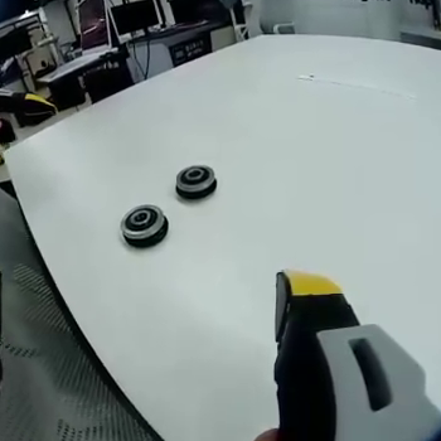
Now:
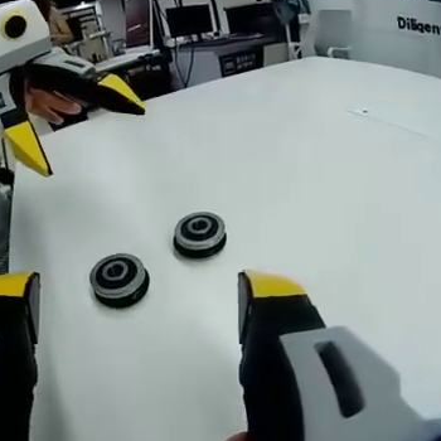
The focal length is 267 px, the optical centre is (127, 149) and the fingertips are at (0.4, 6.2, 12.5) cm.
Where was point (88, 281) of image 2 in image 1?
[119, 228]
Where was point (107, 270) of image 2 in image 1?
[134, 217]
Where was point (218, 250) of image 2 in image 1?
[211, 190]
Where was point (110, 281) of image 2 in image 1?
[137, 225]
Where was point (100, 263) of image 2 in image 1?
[128, 213]
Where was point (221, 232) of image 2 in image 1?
[211, 177]
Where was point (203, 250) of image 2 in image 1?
[200, 191]
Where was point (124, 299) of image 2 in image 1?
[149, 238]
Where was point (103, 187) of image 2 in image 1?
[99, 164]
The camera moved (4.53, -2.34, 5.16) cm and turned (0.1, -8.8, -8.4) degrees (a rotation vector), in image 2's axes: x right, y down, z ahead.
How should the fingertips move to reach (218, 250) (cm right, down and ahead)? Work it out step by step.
Same point in image 1: (211, 190)
Lens distortion: too large to triangulate
Depth ~ 19.3 cm
Right of the camera ~ 7.2 cm
Down from the camera ~ 8.0 cm
From the fingertips = (right, down, depth) - fingertips = (7.2, 8.0, 19.3) - (0.4, 6.2, 12.5) = (6.8, 1.8, 6.8) cm
Between the fingers? no
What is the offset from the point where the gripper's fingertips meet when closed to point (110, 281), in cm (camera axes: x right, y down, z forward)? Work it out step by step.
Same point in image 1: (137, 225)
Lens distortion: significant, but it mostly cancels in the depth
Without the rotation = (137, 225) rotated by (-0.1, 8.8, 8.4) degrees = (167, 230)
Shift in x = 167 - 110 = 57 px
Pixels from centre = 167 - 127 = 40 px
Depth = (focal length * move right - pixels from centre * move ahead) / shift = (267 * 4.53 - 40 * 5.16) / 57 = (1209.51 - 206.4) / 57 = 1003.11 / 57 = 17.6 cm
Right of the camera ~ -1.2 cm
Down from the camera ~ 9.6 cm
From the fingertips = (right, down, depth) - fingertips = (-1.2, 9.6, 17.6) - (0.4, 6.2, 12.5) = (-1.6, 3.4, 5.1) cm
Between the fingers? no
